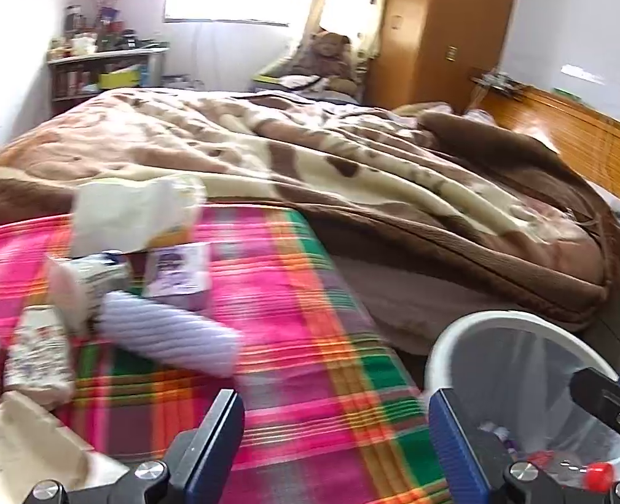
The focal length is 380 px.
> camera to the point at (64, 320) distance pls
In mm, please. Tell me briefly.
The distance from the camera to the point at (64, 320) is 268 millimeters.
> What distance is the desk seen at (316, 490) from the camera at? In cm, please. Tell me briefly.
Along the camera's viewing axis, the desk seen at (316, 490) is 19.0 centimeters out.
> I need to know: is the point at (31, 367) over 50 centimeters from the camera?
no
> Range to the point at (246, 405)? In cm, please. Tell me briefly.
The distance from the camera to the point at (246, 405) is 23.9 centimeters.
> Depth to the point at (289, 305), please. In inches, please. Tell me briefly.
The point at (289, 305) is at a depth of 13.2 inches.
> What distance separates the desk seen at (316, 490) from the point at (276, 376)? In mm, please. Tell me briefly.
Straight-line distance, the desk seen at (316, 490) to the point at (276, 376): 93 millimeters.
